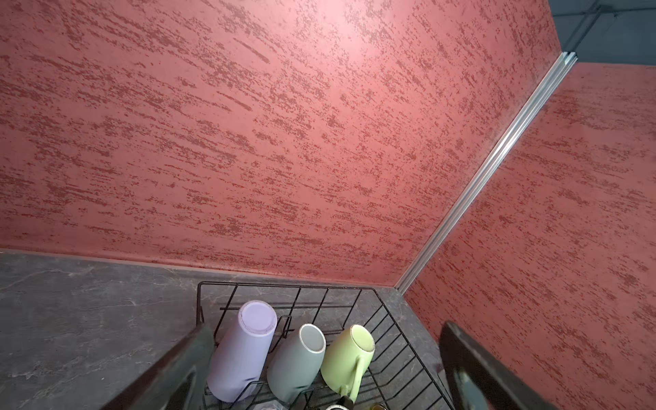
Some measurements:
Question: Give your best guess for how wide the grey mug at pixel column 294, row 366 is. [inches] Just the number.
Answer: 3.0

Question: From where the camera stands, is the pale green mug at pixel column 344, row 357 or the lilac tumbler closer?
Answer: lilac tumbler

